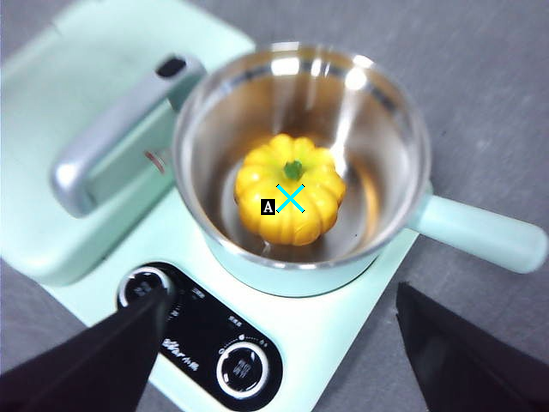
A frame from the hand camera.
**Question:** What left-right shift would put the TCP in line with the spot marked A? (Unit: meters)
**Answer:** 0.005 m right, approximately.

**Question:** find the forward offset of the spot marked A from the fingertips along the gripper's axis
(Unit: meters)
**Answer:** 0.137 m from the fingertips.

